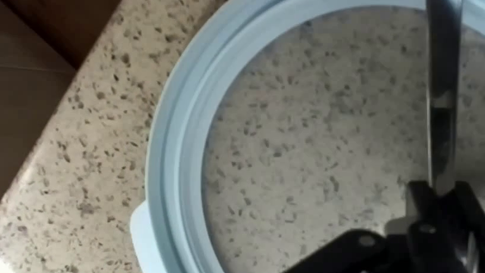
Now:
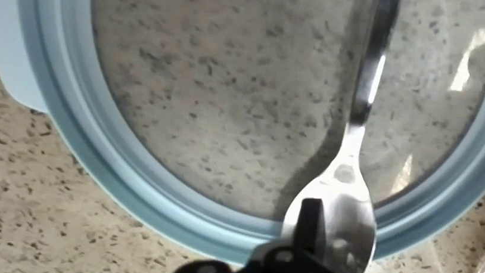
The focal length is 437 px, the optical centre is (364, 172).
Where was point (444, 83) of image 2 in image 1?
out of view
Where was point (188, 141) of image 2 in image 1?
hidden
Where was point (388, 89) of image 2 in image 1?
out of view
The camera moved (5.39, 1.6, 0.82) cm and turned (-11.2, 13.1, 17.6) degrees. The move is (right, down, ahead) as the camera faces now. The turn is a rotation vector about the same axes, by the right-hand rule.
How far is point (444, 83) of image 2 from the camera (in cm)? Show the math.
Match in image 1: out of view, so can't triangulate
Depth ~ 18.2 cm
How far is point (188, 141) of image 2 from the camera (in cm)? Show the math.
Match in image 1: hidden, so can't triangulate
Depth ~ 18.0 cm
